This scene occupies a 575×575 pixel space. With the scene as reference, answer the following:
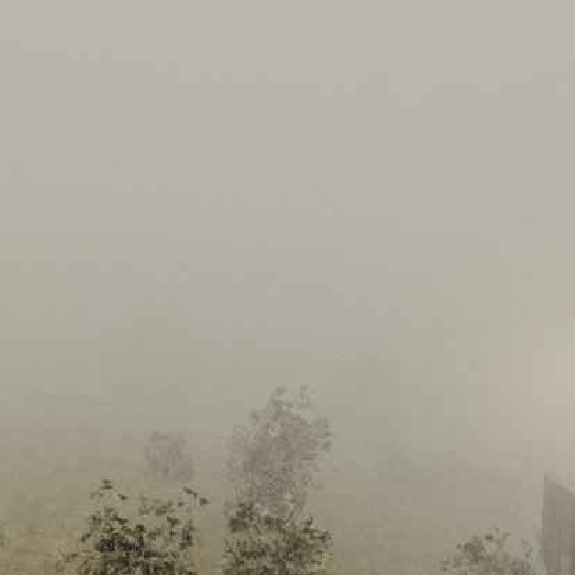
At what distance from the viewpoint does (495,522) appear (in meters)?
34.8

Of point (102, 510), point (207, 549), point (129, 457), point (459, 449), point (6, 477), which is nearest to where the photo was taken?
point (207, 549)

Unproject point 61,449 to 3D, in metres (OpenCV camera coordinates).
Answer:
(-14.70, 10.68, 26.74)

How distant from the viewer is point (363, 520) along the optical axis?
27.9 m

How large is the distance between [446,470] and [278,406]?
97.7ft

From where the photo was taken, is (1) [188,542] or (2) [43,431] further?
(2) [43,431]

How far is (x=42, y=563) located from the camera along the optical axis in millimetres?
11201

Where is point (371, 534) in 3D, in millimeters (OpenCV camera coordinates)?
(4360, 13440, 24023)

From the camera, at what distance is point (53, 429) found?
3263 centimetres

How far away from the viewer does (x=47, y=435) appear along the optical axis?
31.8 meters

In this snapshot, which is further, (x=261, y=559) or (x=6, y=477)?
(x=6, y=477)

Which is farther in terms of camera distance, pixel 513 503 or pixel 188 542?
pixel 513 503

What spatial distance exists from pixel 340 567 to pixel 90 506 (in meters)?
10.5

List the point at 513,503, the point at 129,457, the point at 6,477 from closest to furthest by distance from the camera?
the point at 6,477 → the point at 129,457 → the point at 513,503

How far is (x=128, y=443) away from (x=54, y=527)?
22005 mm

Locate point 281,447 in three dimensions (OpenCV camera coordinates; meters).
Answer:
(-0.38, 7.12, 19.10)
